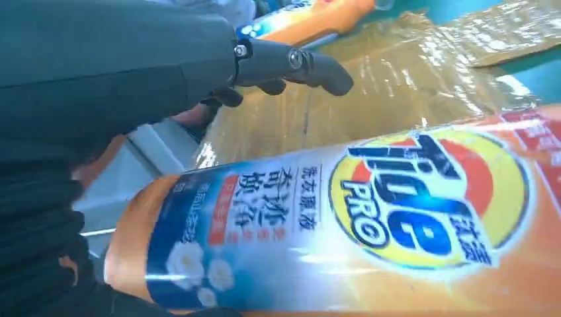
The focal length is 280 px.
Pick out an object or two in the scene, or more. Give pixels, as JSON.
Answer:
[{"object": "orange Tide bottle", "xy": [344, 224]}]

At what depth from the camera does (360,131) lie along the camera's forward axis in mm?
242

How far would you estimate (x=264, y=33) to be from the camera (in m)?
0.439

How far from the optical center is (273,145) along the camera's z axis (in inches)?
11.26
